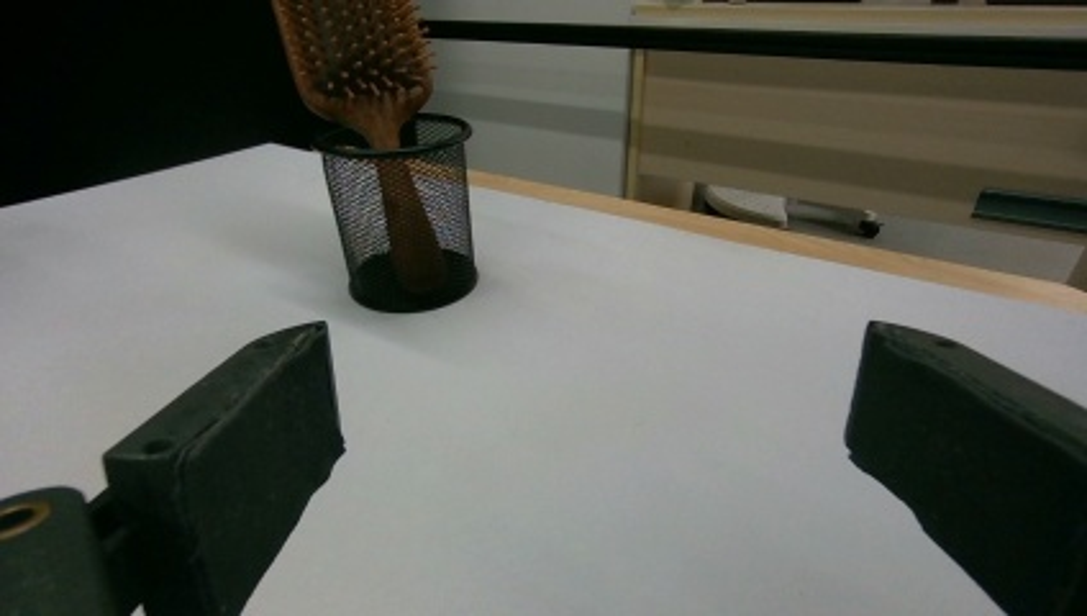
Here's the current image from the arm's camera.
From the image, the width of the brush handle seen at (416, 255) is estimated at 0.9in.
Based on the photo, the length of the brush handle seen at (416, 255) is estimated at 3.2in.
